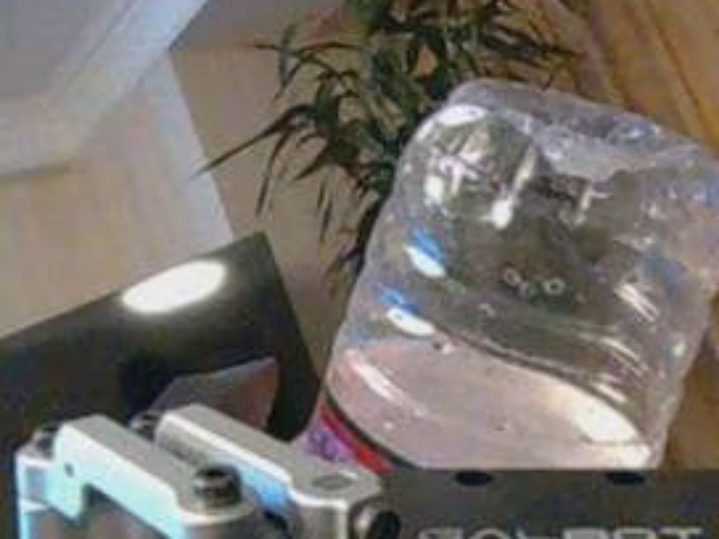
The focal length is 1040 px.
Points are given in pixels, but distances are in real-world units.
- Compute the norm of the vector from the spot at pixel (x=114, y=19) to the spot at pixel (x=490, y=54).
- 1.3 m
- I want to know how far the spot at pixel (x=6, y=109) is from the camera.
- 3.5 m
- Depth reading at the spot at pixel (x=585, y=85)?
- 2.7 m
- Can you tell how far the spot at pixel (x=260, y=196) is from the camera?
- 2.8 m
